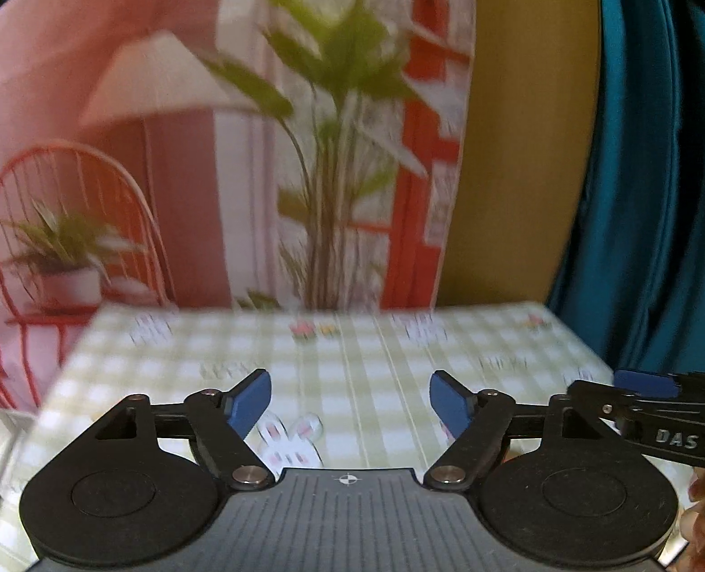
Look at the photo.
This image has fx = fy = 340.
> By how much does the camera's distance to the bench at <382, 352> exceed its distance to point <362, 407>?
around 10.9 cm
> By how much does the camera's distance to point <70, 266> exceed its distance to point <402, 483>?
around 38.1 cm
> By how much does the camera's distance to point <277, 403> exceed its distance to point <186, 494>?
around 32.2 cm
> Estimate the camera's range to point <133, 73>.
around 32.9 cm
